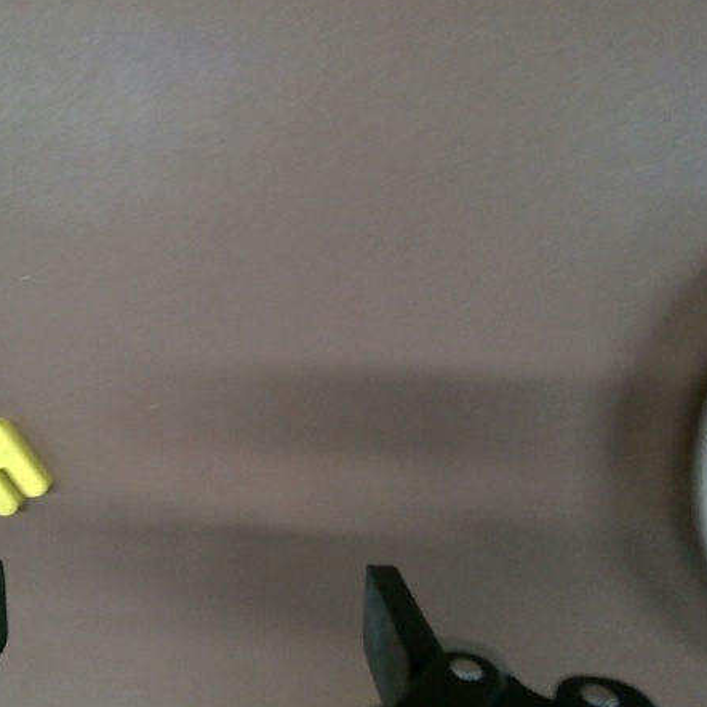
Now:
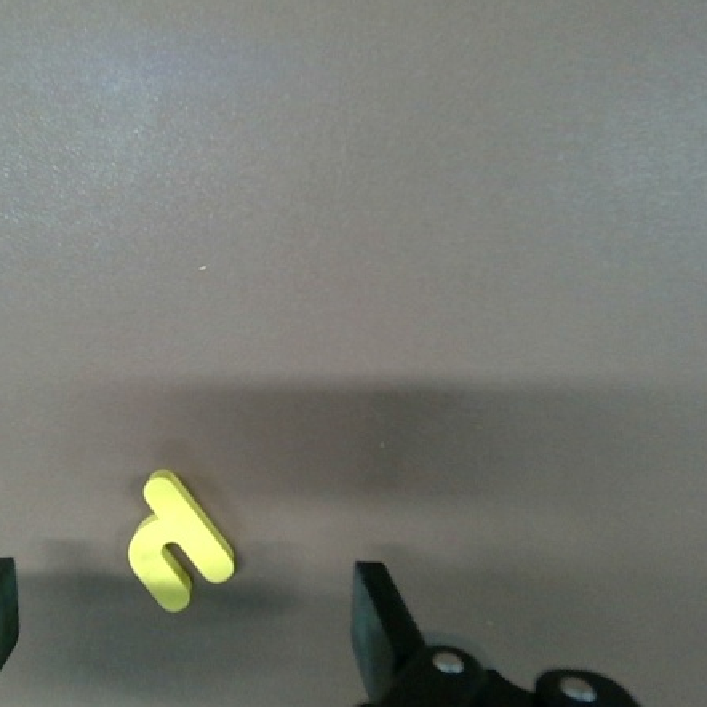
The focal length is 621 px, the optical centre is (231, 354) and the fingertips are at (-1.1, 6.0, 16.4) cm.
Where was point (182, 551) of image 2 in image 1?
[11, 474]
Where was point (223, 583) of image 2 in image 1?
[40, 497]
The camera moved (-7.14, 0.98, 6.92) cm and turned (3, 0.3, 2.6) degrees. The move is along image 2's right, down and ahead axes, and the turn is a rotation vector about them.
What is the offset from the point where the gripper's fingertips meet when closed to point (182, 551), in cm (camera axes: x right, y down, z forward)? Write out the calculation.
Same point in image 1: (11, 474)
Lens distortion: small
Without the rotation = (11, 474) rotated by (-3, -0.3, -2.6) degrees = (11, 518)
Parallax in x = 11 - 182 = -171 px
Pixels from centre = 11 - 231 = -220 px
Depth = (focal length × move right - pixels from centre × move ahead) / parallax = (621 × (-7.14) - (-220) × 6.92) / (-171) = (-4433.94 - (-1522.4)) / (-171) = -2911.54 / (-171) = 17.0 cm
Right of the camera = (x - centre x) × depth / focal length = (182 - 231) × 17.0 / 621 = -1.3 cm
Down from the camera = (y - centre y) × depth / focal length = (551 - 354) × 17.0 / 621 = 5.4 cm
Offset = (right, down, depth) - fingertips = (-1.3, 5.4, 17.0) - (-1.1, 6.0, 16.4) = (-0.2, -0.6, 0.6) cm
Between the fingers? maybe
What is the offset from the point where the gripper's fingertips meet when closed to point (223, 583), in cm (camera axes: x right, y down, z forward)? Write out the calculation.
Same point in image 1: (40, 497)
Lens distortion: small
Without the rotation = (40, 497) rotated by (-3, -0.3, -2.6) degrees = (41, 541)
Parallax in x = 41 - 223 = -182 px
Pixels from centre = 41 - 231 = -190 px
Depth = (focal length × move right - pixels from centre × move ahead) / parallax = (621 × (-7.14) - (-190) × 6.92) / (-182) = (-4433.94 - (-1314.8)) / (-182) = -3119.14 / (-182) = 17.1 cm
Right of the camera = (x - centre x) × depth / focal length = (223 - 231) × 17.1 / 621 = -0.2 cm
Down from the camera = (y - centre y) × depth / focal length = (583 - 354) × 17.1 / 621 = 6.3 cm
Offset = (right, down, depth) - fingertips = (-0.2, 6.3, 17.1) - (-1.1, 6.0, 16.4) = (0.9, 0.3, 0.7) cm
Between the fingers? maybe
